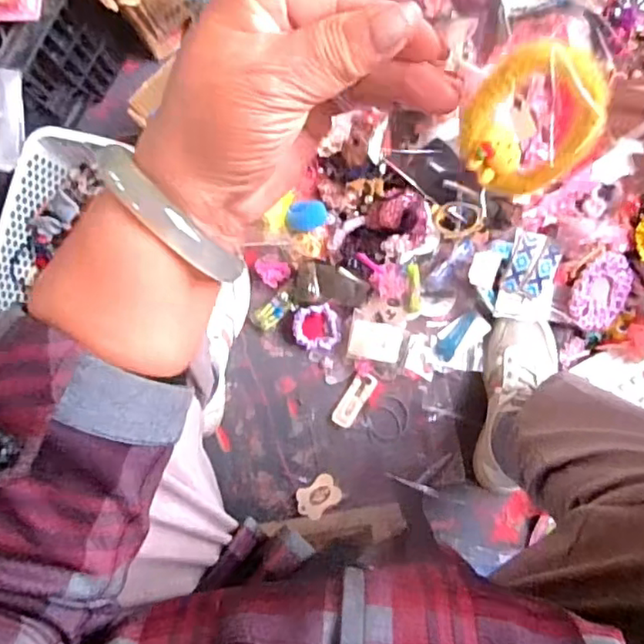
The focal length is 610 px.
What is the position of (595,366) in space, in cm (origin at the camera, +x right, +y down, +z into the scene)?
(37.1, 6.1, 80.7)

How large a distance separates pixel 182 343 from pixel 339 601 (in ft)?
0.453

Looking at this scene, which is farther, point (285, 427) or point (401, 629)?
point (285, 427)

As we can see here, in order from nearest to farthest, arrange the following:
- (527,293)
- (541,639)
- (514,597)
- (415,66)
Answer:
(415,66), (541,639), (514,597), (527,293)

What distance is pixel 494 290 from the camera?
2.468ft

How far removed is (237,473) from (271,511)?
0.223 ft

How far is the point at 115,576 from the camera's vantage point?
29.3cm

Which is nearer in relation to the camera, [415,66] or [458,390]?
[415,66]

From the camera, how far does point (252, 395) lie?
806 mm

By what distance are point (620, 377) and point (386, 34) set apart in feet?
2.330

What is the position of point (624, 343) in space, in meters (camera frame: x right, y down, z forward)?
(0.401, 0.030, 0.788)

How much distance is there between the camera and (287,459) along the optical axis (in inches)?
31.67

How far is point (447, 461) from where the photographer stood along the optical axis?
0.797 metres

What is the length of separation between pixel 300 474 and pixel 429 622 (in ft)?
1.806

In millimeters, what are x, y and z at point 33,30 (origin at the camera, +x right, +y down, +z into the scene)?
(-285, -288, 629)

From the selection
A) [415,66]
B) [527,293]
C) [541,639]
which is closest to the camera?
[415,66]

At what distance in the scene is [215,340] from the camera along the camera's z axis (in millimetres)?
733

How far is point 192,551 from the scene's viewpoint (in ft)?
1.305

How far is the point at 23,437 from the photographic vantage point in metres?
0.245

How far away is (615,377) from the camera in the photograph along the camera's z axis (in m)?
0.795

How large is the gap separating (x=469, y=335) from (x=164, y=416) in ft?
1.891

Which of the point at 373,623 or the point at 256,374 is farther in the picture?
the point at 256,374

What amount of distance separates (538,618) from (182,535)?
22.6cm
